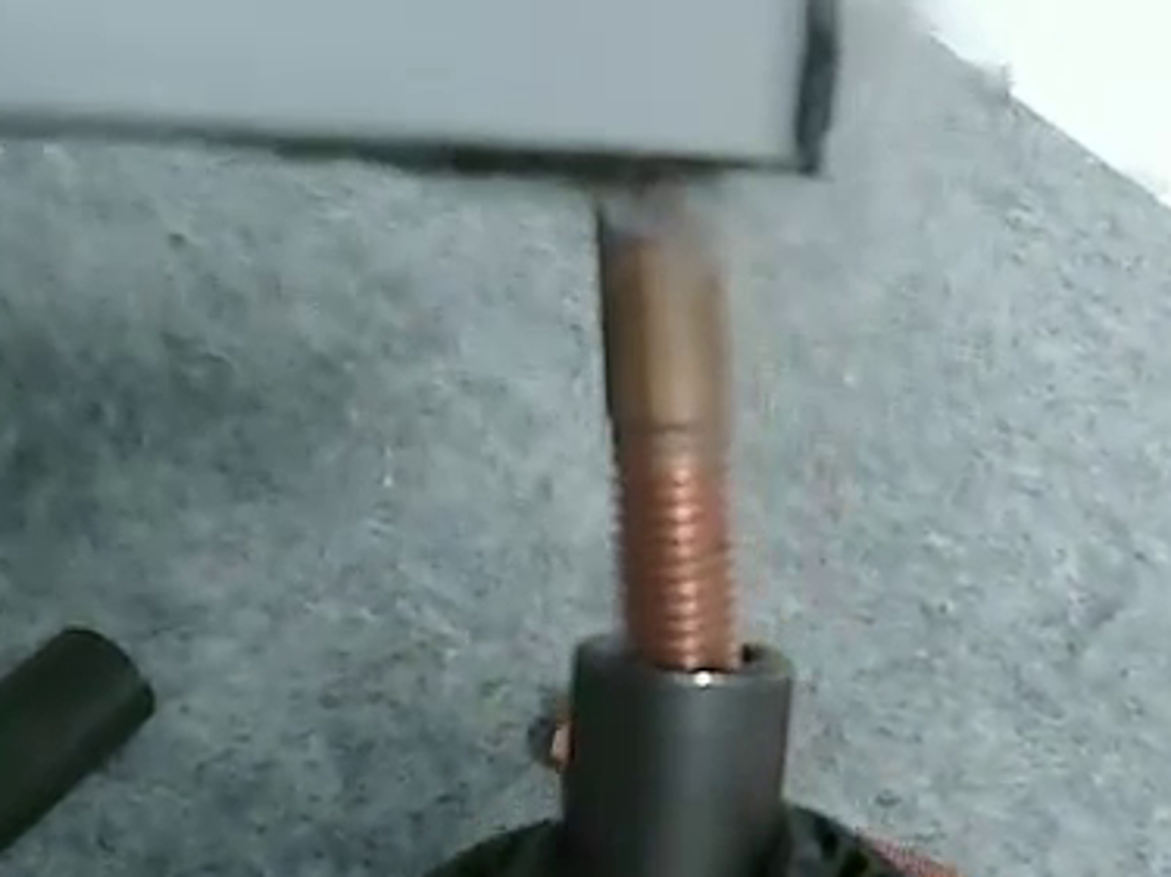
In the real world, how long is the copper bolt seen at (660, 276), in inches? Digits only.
1.5
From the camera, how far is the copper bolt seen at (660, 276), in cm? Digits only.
10.9
